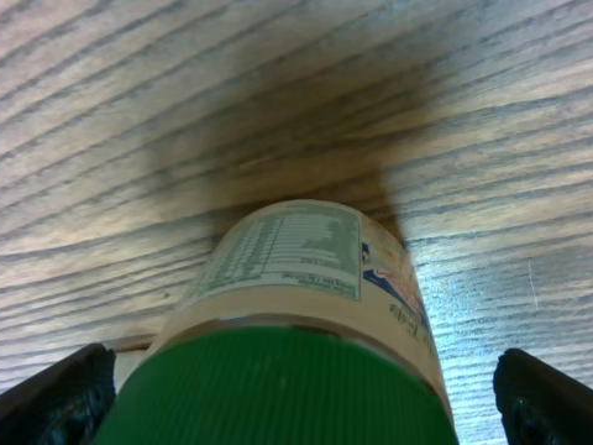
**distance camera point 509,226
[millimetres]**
It's about 117 millimeters away.

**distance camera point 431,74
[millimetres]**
It's about 103 millimeters away.

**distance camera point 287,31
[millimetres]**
It's about 104 millimeters away.

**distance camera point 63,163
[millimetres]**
It's about 128 millimeters away.

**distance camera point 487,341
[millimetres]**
It's about 135 millimeters away.

